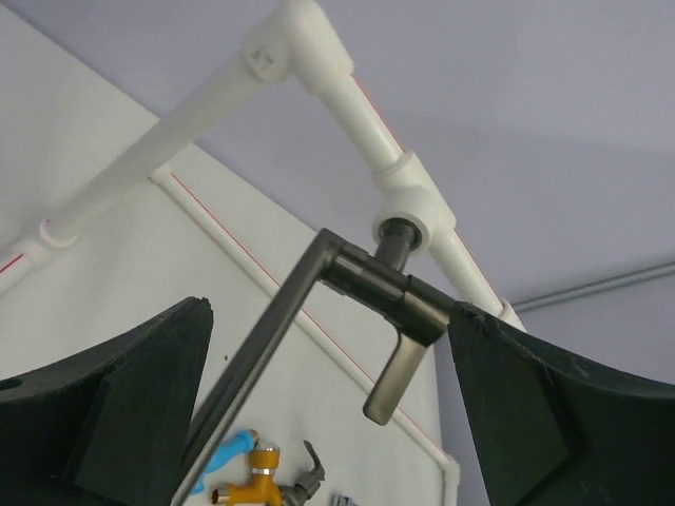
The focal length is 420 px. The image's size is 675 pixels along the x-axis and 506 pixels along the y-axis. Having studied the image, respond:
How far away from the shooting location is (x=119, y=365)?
3.41 inches

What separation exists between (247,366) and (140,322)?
387mm

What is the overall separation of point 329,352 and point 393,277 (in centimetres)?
55.9

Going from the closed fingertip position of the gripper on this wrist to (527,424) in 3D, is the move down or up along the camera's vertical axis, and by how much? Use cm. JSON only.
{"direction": "down", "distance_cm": 1.8}

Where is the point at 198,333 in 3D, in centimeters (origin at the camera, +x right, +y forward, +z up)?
(-4.6, 13.5, -2.6)

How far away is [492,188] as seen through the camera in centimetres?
72.9

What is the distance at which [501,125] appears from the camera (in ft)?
2.030

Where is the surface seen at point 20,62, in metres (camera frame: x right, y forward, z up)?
(-0.381, 0.491, 0.231)

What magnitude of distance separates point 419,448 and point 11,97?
0.902 metres

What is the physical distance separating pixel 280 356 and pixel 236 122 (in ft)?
1.221

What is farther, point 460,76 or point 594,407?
point 460,76

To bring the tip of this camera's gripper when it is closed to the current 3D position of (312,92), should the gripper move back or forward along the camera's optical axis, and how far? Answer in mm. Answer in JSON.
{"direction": "forward", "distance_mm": 84}

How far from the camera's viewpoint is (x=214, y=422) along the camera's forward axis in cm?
15.7

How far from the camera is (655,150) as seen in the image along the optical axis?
2.108ft

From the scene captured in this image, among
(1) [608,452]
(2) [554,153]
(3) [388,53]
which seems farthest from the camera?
(2) [554,153]

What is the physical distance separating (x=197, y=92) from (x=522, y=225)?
70.7cm

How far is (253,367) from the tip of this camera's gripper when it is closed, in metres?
0.049

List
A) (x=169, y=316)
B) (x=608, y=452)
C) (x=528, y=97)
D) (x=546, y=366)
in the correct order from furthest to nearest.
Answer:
(x=528, y=97) > (x=169, y=316) > (x=546, y=366) > (x=608, y=452)

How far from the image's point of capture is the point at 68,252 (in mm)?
460

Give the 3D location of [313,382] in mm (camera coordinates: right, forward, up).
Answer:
(-42, 696, -213)

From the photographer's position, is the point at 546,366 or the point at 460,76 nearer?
the point at 546,366

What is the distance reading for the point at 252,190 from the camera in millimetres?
741

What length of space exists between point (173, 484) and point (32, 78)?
573mm

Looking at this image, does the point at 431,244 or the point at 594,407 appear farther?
the point at 431,244

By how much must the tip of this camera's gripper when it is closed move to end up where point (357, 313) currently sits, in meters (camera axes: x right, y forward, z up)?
(0.042, 0.715, -0.103)

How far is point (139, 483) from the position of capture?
9.4cm

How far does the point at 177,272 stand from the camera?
1.844ft
